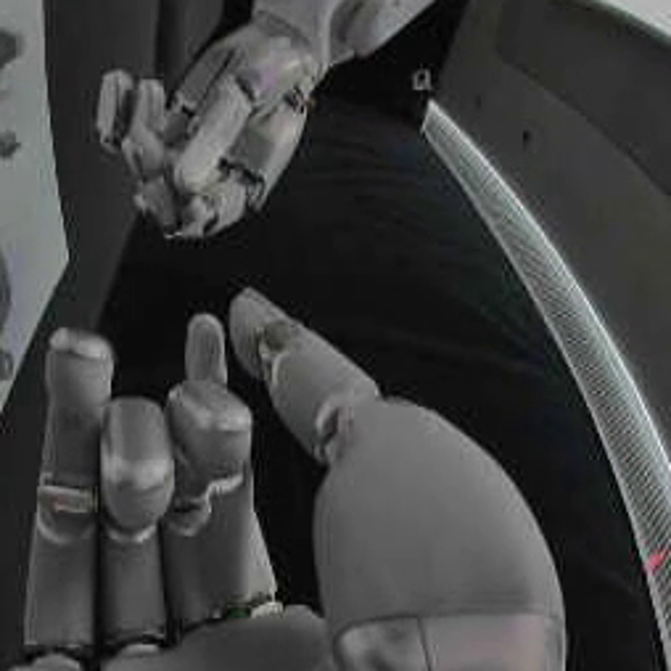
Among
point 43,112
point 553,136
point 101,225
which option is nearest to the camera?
point 43,112

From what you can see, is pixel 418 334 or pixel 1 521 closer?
pixel 1 521

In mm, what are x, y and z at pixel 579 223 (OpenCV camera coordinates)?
(1417, -557, 1814)

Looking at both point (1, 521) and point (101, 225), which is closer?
point (1, 521)

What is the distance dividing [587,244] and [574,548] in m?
1.44

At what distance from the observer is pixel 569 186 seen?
186.1cm

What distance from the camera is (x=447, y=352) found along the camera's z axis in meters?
1.23

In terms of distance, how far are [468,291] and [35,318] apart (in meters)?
1.54

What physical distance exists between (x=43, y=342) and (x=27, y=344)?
0.04m

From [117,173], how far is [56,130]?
0.708 feet

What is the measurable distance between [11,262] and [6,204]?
1.46 inches

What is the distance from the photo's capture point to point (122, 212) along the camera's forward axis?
0.50 metres

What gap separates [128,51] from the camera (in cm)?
38.1

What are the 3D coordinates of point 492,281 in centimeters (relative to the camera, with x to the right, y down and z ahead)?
(76.3, -22.4, 166.0)

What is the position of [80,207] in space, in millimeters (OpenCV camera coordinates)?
(-278, -127, 326)

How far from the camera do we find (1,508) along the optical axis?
7.23 inches

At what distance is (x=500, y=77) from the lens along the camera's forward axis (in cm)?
219.9

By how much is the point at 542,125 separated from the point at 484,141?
0.49 meters

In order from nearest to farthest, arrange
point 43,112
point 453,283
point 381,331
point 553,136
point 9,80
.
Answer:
point 9,80
point 43,112
point 381,331
point 453,283
point 553,136

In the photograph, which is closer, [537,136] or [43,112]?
[43,112]

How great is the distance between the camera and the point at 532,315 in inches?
63.88

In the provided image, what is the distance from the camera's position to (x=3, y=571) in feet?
0.58

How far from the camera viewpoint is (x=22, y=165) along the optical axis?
192 millimetres
